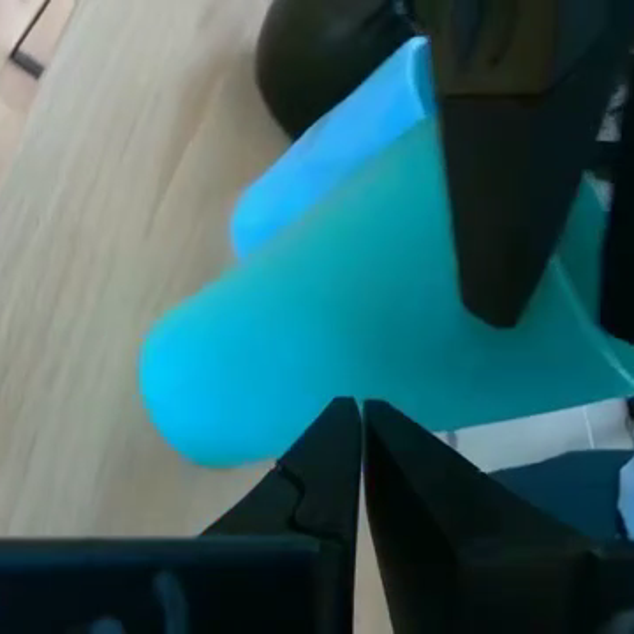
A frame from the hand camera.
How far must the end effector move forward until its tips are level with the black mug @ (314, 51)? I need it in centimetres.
18.6
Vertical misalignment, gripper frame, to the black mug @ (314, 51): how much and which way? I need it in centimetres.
8.3 up
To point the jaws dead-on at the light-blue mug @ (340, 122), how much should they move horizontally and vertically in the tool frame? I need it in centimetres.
0.0 to the left, 5.3 up
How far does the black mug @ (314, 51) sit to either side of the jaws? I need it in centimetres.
0.9 to the left
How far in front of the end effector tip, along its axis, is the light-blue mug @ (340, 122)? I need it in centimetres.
10.3
